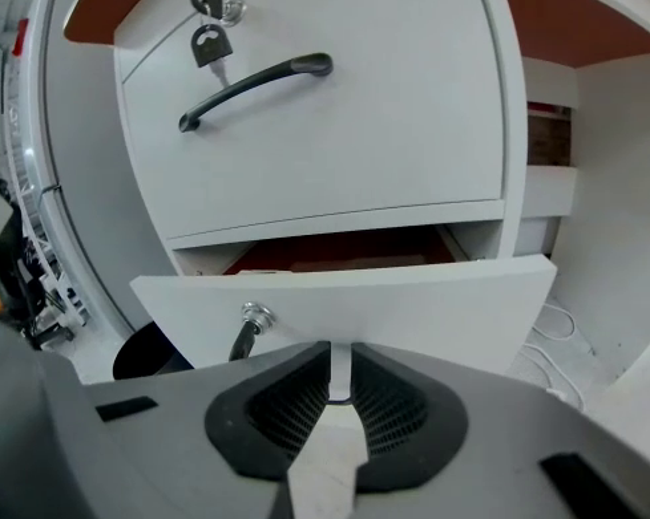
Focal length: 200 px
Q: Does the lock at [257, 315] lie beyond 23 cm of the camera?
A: Nope
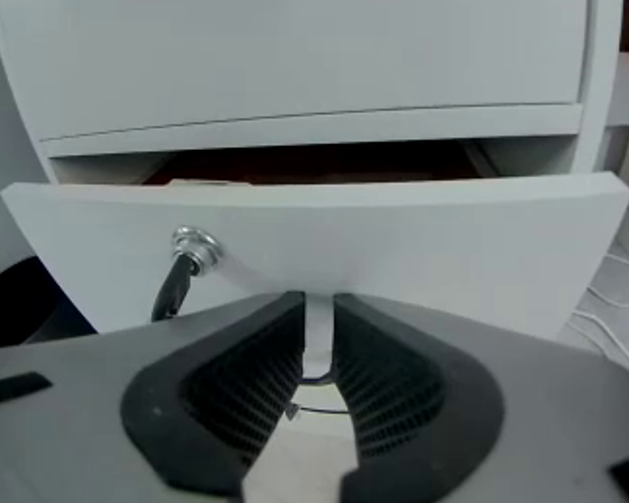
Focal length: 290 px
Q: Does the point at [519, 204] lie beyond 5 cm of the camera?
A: Yep
